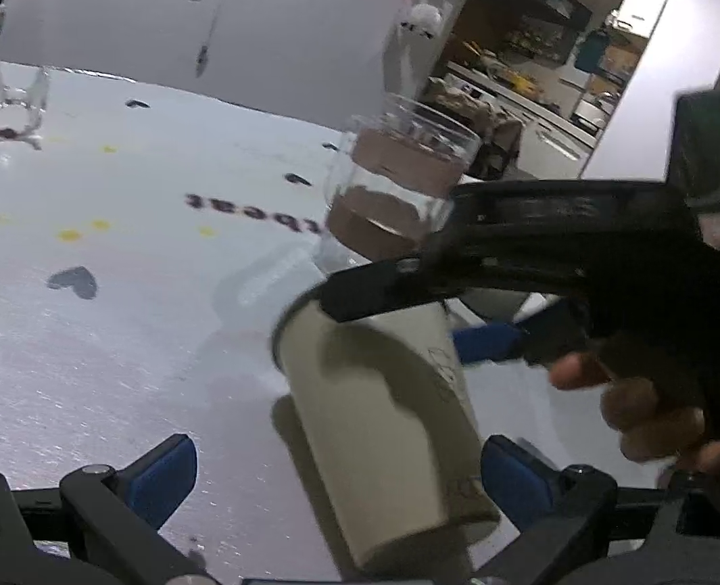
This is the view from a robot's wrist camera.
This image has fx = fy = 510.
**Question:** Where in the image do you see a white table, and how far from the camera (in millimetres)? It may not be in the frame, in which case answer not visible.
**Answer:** (3, 345), 187 mm

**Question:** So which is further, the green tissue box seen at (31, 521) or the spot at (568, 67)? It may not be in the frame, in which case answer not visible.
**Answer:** not visible

